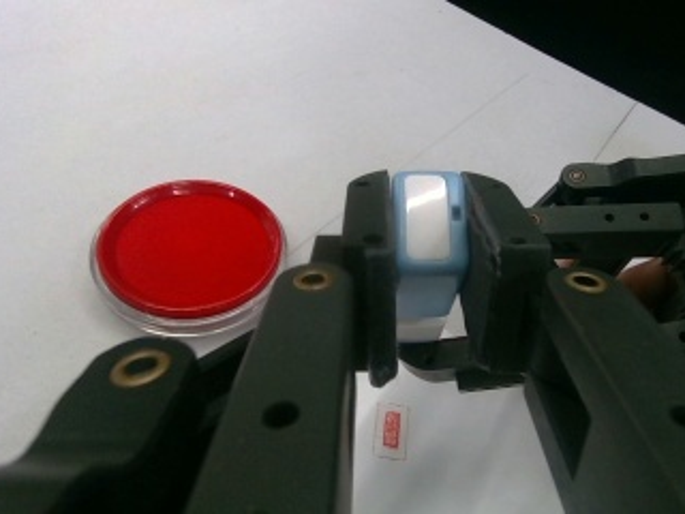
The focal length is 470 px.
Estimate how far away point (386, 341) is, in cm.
8.8
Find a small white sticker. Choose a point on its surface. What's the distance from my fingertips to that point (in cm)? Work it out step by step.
Where the fingertips would meet: pixel (412, 237), depth ≈ 10.8 cm
Small white sticker: pixel (390, 437), depth ≈ 18.4 cm
Forward = object depth - fingertip depth = 18.4 - 10.8 = 7.6 cm
Right of the fingertips ≈ -0.5 cm
Down from the fingertips ≈ 7.6 cm
Total distance = √(forward² + right² + down²) = √(7.6² + (-0.5)² + 7.6²) = 10.8 cm
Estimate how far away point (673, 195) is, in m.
0.145
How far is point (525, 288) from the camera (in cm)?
8.5
